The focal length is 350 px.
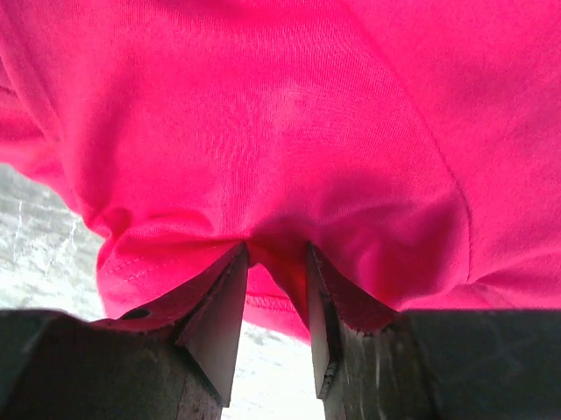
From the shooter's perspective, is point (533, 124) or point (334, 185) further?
point (334, 185)

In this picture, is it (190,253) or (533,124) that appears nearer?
(533,124)

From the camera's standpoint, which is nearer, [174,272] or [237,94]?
[237,94]

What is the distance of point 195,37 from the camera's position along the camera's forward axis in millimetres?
98

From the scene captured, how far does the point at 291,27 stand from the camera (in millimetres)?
94

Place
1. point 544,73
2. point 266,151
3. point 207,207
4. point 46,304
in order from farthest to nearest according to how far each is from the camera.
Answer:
1. point 46,304
2. point 207,207
3. point 266,151
4. point 544,73

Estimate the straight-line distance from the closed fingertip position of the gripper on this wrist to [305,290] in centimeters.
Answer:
2.5

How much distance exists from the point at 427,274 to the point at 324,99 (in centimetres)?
7.2

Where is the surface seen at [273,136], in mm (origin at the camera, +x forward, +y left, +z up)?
(115, 5, 24)

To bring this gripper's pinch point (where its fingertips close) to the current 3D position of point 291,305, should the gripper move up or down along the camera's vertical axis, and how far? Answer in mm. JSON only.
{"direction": "down", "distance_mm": 28}

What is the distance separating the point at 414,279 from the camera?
128mm

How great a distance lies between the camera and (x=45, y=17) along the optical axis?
0.347 feet

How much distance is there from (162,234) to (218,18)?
94 millimetres

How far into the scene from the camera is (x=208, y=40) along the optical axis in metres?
0.099

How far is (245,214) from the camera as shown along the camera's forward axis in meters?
0.136

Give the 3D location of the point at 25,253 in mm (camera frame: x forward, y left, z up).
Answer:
(221, 170, -29)

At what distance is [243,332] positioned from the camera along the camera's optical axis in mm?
207

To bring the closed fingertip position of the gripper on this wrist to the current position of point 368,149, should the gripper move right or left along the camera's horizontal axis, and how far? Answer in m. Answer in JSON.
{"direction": "right", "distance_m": 0.031}

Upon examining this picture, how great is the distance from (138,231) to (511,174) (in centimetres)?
14.6

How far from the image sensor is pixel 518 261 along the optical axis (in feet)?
0.376

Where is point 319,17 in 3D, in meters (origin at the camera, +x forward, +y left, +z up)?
(0.092, -0.009, 0.051)

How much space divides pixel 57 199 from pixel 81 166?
69 millimetres

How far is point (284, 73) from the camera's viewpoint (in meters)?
0.101

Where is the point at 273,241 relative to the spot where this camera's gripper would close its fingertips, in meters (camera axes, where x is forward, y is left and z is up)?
(-0.004, 0.001, 0.005)

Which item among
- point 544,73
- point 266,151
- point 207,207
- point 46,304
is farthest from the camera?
point 46,304
